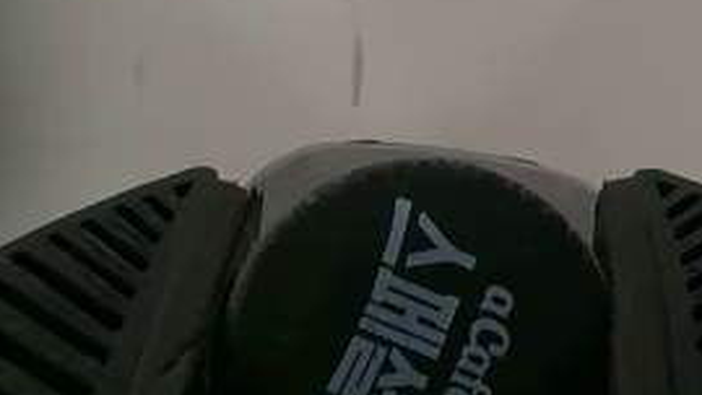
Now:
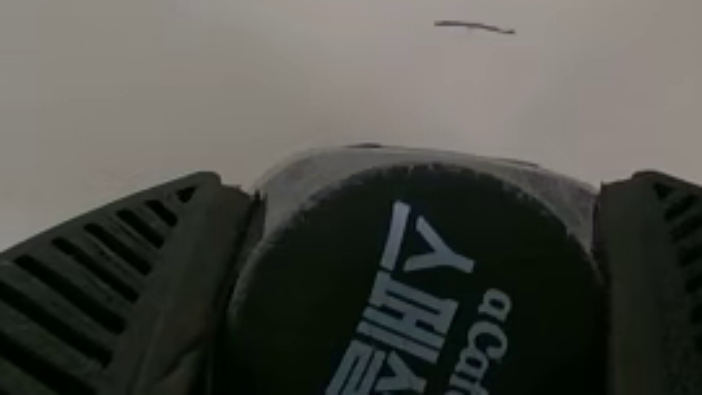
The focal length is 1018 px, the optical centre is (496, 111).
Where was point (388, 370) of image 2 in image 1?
moved
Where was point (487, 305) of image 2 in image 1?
moved
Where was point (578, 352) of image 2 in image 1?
on the gripper
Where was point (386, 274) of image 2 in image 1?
moved
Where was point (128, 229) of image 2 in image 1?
on the gripper
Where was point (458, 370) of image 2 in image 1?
moved
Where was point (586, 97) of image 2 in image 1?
out of view
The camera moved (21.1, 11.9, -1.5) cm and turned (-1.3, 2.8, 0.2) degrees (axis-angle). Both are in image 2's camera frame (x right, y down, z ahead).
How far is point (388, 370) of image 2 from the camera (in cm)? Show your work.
Same point in image 1: it moved, so can't triangulate
Estimated depth ≈ 9.7 cm
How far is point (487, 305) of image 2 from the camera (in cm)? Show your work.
Same point in image 1: it moved, so can't triangulate
Estimated depth ≈ 9.9 cm
